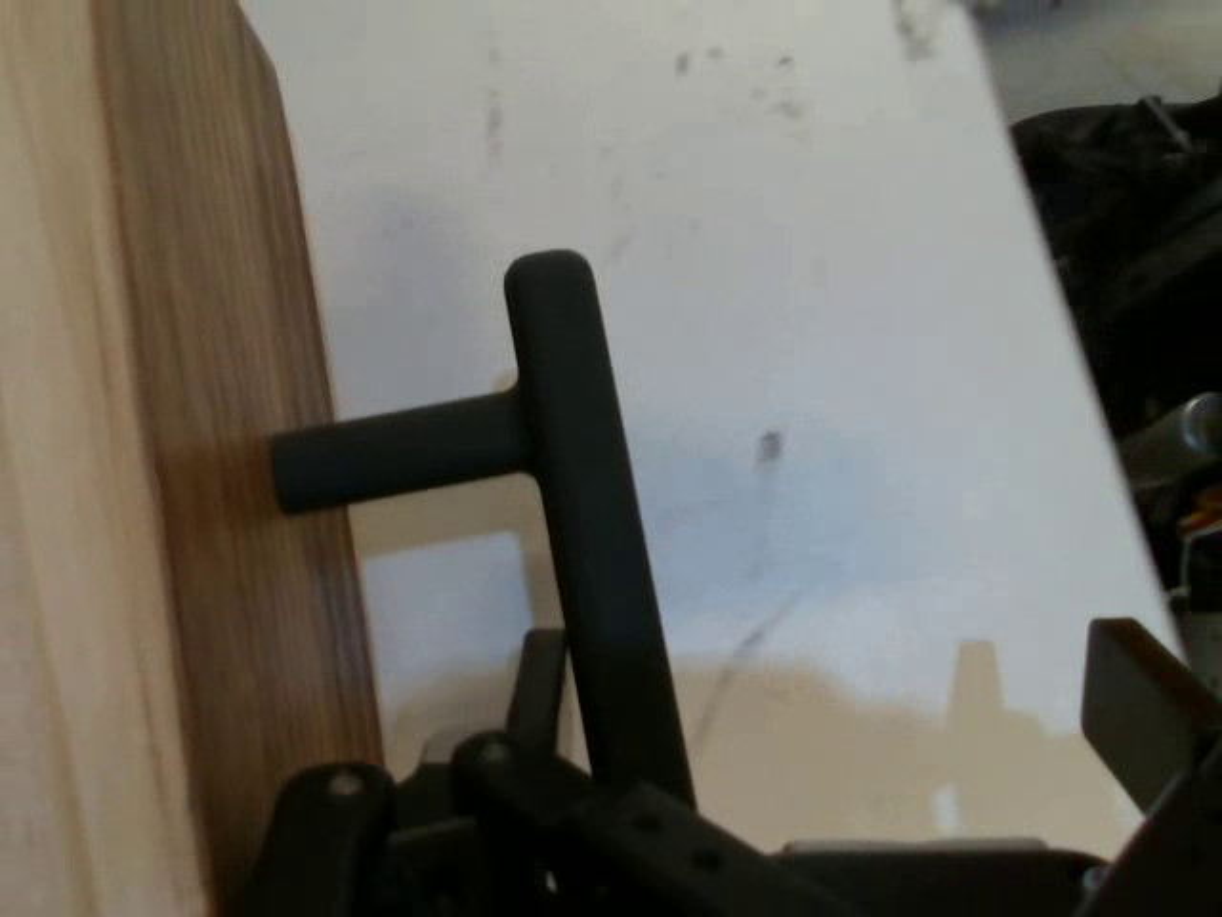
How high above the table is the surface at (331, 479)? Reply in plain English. It's 7.1 centimetres up.
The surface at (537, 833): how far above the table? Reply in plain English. It's 12.8 centimetres up.
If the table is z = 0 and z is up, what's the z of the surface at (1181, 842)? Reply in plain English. It's 14.1 centimetres up.
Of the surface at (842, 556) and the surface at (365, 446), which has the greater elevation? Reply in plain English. The surface at (365, 446) is higher.
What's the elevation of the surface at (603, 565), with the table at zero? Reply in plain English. Its height is 7.5 centimetres.
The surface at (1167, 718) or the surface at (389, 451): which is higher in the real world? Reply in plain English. The surface at (1167, 718) is higher.
